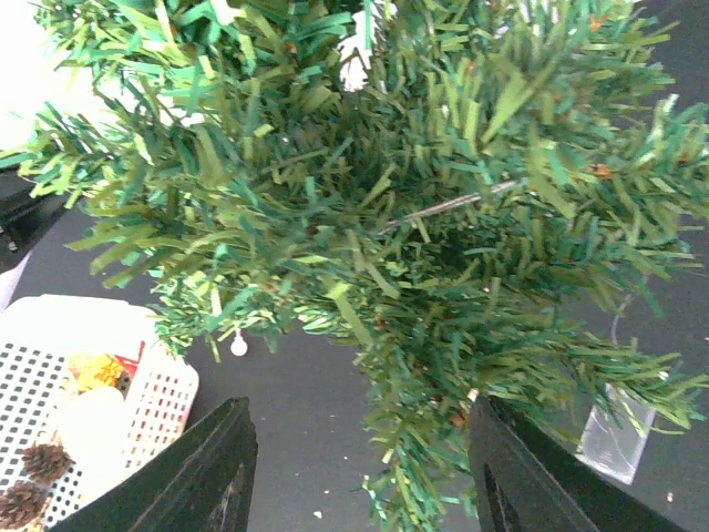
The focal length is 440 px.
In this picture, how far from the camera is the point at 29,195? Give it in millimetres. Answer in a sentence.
The point at 29,195 sits 232 millimetres from the camera.
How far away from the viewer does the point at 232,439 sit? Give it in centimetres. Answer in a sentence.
The camera is separated from the point at 232,439 by 7.9 centimetres.
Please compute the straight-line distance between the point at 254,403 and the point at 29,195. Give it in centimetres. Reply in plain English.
Straight-line distance, the point at 254,403 to the point at 29,195: 26.7 centimetres.
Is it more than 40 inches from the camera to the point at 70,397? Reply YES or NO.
NO
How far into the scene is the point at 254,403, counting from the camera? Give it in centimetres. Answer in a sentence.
The point at 254,403 is at a depth of 42.1 centimetres.
